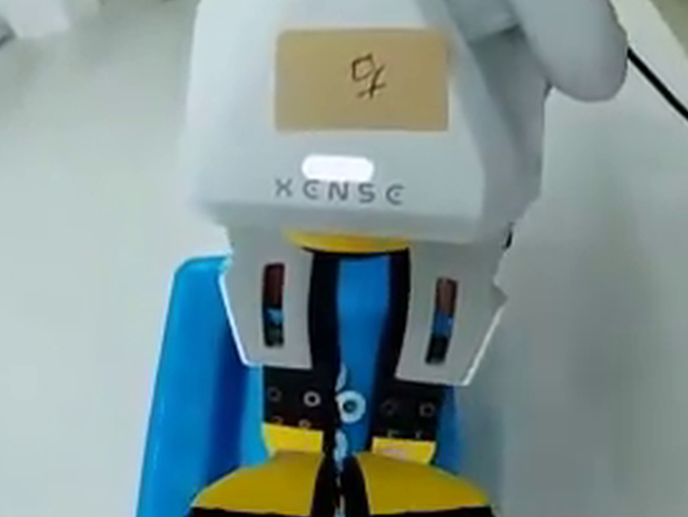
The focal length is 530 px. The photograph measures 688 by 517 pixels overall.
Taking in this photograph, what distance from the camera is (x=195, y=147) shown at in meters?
0.081

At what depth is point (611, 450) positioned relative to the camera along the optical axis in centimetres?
22.0

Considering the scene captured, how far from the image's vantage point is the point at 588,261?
0.902ft

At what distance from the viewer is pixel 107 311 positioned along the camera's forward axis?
295 mm

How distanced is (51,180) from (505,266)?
328 mm

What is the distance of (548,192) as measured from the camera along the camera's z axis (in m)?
0.302

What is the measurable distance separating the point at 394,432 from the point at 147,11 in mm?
494

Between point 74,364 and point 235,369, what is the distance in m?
0.102

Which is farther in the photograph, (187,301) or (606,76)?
(187,301)

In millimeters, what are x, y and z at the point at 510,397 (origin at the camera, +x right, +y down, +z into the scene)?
(79, 67, 242)

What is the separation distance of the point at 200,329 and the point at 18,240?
7.63 inches

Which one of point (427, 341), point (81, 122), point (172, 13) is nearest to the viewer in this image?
point (427, 341)

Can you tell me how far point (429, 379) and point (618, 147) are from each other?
0.244 m

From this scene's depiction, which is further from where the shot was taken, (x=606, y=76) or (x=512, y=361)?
(x=512, y=361)

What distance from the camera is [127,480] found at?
0.783 ft

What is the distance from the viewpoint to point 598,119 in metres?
0.329

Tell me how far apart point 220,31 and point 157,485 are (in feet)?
0.585

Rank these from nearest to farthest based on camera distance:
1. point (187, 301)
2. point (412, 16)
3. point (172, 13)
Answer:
point (412, 16)
point (187, 301)
point (172, 13)

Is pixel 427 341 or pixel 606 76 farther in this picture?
pixel 427 341

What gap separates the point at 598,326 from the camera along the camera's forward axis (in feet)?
0.832

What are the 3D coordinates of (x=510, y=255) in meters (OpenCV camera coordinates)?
(0.091, -0.001, 0.283)

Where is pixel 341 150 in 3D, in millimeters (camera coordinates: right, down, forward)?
(0, -16, 77)

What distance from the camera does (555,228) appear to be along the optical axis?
0.288 metres
